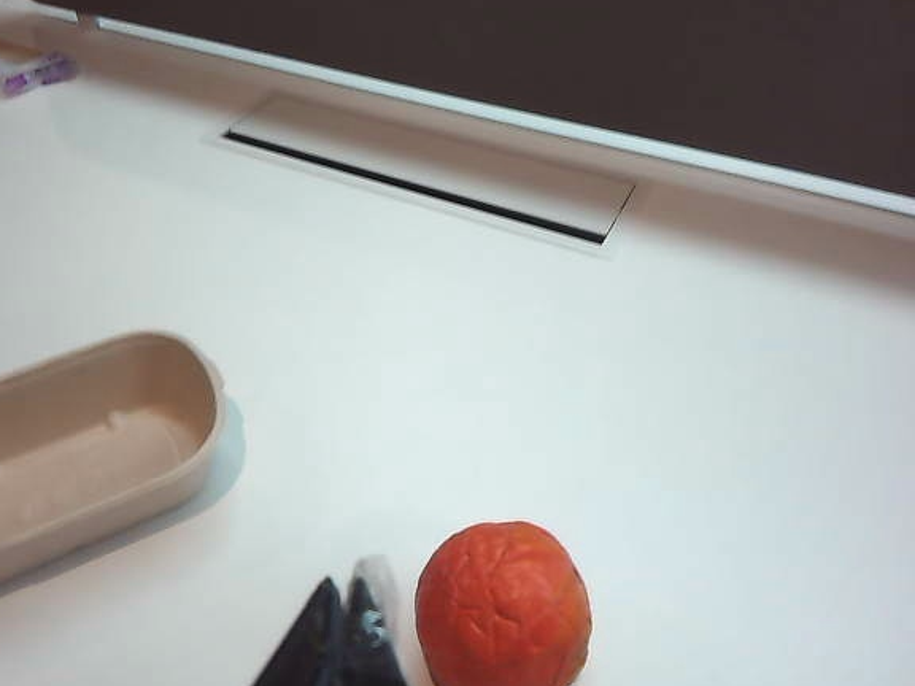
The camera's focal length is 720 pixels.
Input: Estimate how much forward motion is left before the fingertips come level with the beige oblong pulp-paper lunchbox seen at (51, 456). (in centimeters)
Output: 24.8
Input: Do I correct left or right to get aligned with the wrinkled red-orange ball seen at (499, 602)?
Output: right
Input: If you want to line up with the beige oblong pulp-paper lunchbox seen at (51, 456), is it a left or a right move?
Output: left
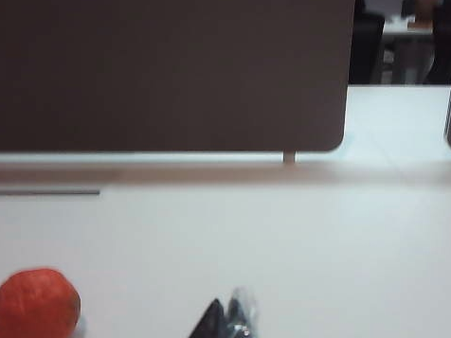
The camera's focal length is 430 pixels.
Input: Estimate how much forward motion is left before the fingertips come level with the orange seen at (32, 313). (in centimeters)
Output: 16.7
Input: Do I correct left or right to get aligned with the orange seen at (32, 313)?
Output: left
